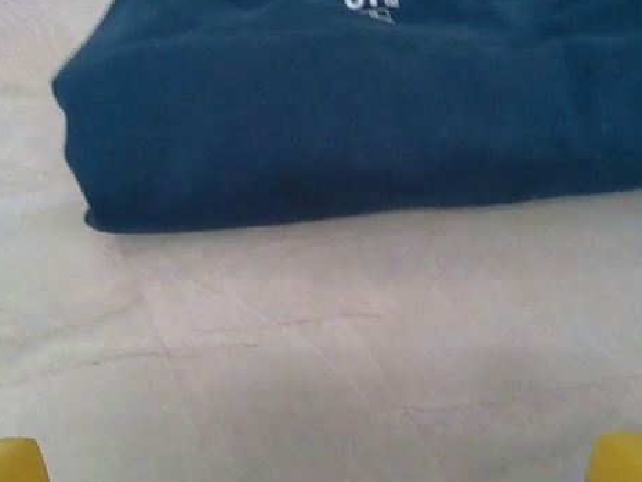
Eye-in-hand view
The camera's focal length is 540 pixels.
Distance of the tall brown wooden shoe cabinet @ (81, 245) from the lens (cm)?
not found

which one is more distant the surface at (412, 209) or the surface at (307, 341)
surface at (412, 209)

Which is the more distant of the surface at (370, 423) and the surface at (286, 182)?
surface at (286, 182)

